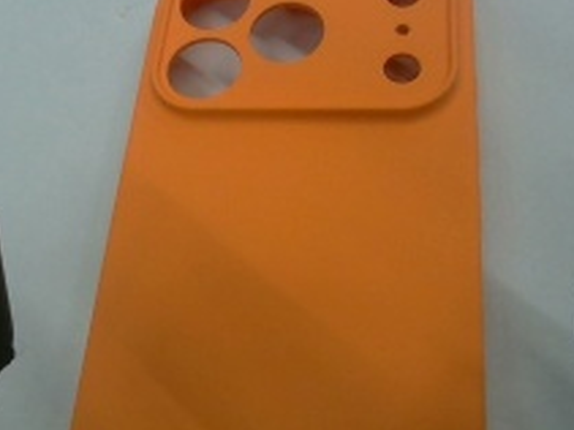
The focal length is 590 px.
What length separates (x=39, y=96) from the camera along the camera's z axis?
0.500 ft

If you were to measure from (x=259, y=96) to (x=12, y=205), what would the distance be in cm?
6.6

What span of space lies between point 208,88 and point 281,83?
0.062ft

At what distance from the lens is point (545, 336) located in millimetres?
115

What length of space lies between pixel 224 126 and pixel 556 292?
75 mm

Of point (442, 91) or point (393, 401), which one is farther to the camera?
point (442, 91)

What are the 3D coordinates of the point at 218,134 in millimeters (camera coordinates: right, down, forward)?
(-15, -17, 128)

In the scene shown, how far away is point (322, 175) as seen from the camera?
0.121 meters

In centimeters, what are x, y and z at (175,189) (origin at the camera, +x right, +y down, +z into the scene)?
(-2.4, -0.5, 12.4)

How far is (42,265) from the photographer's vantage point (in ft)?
0.434

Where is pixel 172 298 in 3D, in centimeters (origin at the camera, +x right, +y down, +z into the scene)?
(-2.3, 1.6, 11.4)

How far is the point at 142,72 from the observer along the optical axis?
0.137 meters

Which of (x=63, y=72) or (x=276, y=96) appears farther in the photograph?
(x=63, y=72)

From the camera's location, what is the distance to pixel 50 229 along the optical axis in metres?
0.136

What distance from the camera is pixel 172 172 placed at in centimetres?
12.5

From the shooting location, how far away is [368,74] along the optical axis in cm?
12.8

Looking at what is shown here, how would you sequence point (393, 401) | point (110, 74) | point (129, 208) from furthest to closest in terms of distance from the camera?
point (110, 74)
point (129, 208)
point (393, 401)

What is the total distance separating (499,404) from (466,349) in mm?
15

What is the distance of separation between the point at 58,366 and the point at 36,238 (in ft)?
0.104

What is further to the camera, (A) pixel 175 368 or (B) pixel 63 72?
(B) pixel 63 72

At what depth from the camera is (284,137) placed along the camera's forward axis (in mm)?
126

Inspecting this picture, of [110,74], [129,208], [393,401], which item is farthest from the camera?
[110,74]
